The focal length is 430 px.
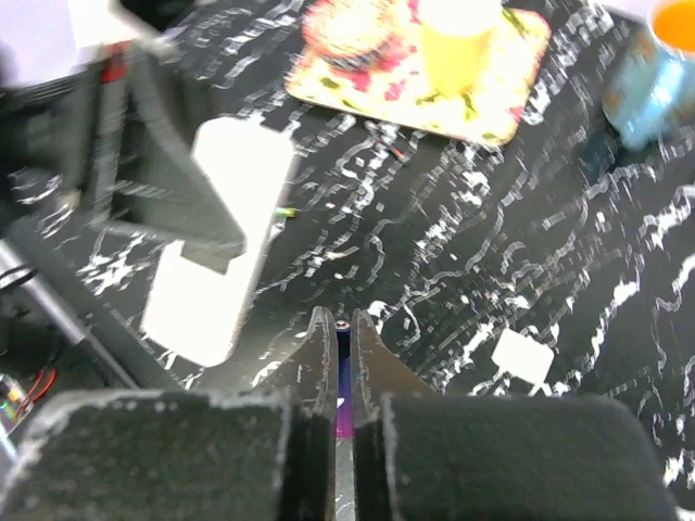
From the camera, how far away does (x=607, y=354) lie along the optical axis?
401 mm

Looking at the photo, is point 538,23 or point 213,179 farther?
point 538,23

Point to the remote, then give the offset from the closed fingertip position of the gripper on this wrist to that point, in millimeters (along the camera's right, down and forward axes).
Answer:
(193, 308), offset (-85, 5, 84)

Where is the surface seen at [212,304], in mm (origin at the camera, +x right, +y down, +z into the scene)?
(-76, 21, 230)

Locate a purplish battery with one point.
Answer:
(344, 373)

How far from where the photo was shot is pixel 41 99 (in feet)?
0.818

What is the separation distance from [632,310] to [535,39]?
36.2 cm

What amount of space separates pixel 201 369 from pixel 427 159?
352 millimetres

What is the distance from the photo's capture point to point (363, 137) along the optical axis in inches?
21.10

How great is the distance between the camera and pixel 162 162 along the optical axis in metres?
0.228

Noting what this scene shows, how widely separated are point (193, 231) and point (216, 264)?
0.021 metres

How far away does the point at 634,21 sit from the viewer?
54.3 centimetres

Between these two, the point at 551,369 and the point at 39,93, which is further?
the point at 551,369

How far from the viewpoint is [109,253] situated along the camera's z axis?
1.729 feet

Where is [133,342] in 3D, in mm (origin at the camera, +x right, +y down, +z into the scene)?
(-248, 88, 479)

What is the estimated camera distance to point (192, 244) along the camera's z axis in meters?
0.225

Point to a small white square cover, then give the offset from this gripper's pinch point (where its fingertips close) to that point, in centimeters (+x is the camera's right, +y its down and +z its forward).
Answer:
(521, 359), offset (16.6, 7.2, 25.9)

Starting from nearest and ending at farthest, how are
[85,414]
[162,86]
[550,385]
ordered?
[85,414]
[162,86]
[550,385]

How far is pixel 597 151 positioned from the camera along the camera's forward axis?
1.579 ft

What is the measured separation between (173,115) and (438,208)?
321 millimetres
